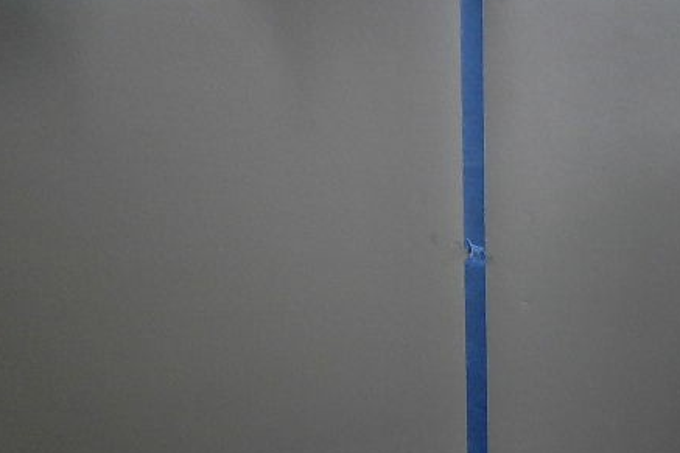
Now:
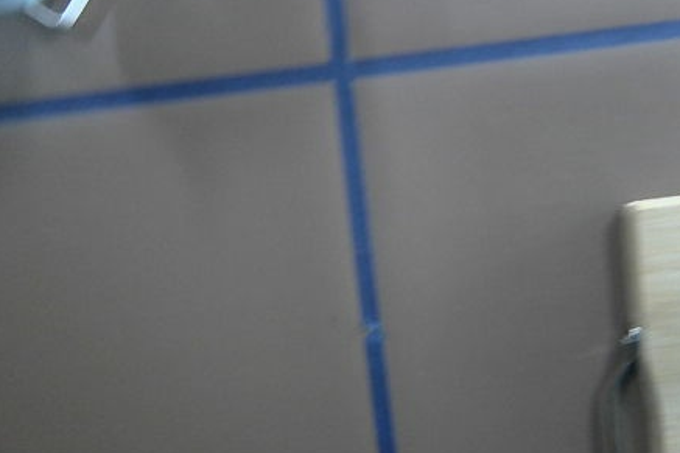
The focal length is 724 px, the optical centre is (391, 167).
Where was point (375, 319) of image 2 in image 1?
[479, 242]
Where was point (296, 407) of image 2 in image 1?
[381, 330]
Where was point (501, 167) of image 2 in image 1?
[641, 83]
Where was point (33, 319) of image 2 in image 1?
[94, 205]
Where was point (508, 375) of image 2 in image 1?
[618, 318]
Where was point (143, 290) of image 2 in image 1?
[222, 184]
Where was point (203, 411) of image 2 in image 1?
[277, 326]
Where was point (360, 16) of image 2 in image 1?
out of view
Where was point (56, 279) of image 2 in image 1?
[124, 162]
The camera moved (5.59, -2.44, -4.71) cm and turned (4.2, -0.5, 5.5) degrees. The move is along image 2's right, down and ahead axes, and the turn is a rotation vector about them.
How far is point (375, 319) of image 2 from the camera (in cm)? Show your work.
Match in image 1: (479, 242)
Lens distortion: small
With the camera's turn undone = (479, 242) rotated by (-4.2, 0.5, -5.5) degrees = (496, 287)
Disparity in x = 496 − 375 = 121 px
Pixels from centre = 496 − 391 = 105 px
Depth = (focal length × move right − pixels from centre × move ahead) ÷ disparity = (724 × 5.59 − 105 × (-4.71)) ÷ 121 = (4047.16 − (-494.55)) ÷ 121 = 4541.71 ÷ 121 = 37.5 cm
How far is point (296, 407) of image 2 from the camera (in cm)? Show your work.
Match in image 1: (381, 330)
Lens distortion: small
With the camera's turn undone = (381, 330) rotated by (-4.2, 0.5, -5.5) degrees = (406, 387)
Disparity in x = 406 − 296 = 110 px
Pixels from centre = 406 − 391 = 15 px
Depth = (focal length × move right − pixels from centre × move ahead) ÷ disparity = (724 × 5.59 − 15 × (-4.71)) ÷ 110 = (4047.16 − (-70.65)) ÷ 110 = 4117.81 ÷ 110 = 37.4 cm
